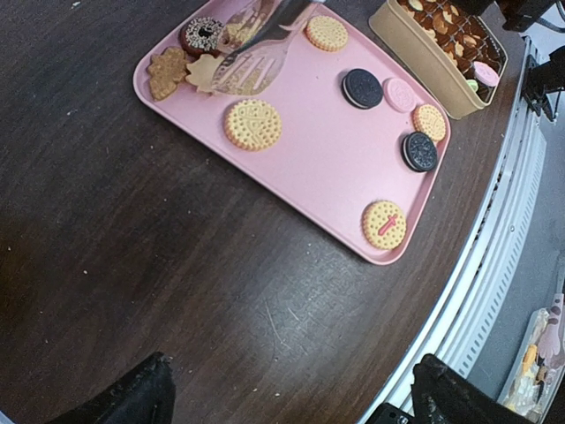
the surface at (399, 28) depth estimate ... 28.9 cm.
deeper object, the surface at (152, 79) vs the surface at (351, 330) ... The surface at (351, 330).
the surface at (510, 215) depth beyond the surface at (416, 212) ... 7.2 cm.
